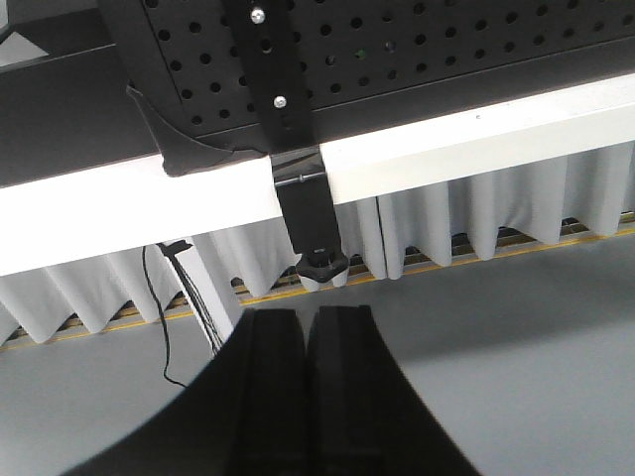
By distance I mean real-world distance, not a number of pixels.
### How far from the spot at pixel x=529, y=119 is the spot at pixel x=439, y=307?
104.4 cm

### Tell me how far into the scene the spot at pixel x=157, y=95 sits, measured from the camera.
27.3 cm

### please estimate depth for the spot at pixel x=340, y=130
29.4 cm

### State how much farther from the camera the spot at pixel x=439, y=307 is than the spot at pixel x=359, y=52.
99.1 cm

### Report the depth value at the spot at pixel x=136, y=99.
27.4 cm

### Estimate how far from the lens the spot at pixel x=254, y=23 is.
25.0 cm

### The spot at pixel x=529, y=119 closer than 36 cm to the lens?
Yes

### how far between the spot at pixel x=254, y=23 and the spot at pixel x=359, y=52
5.8 cm

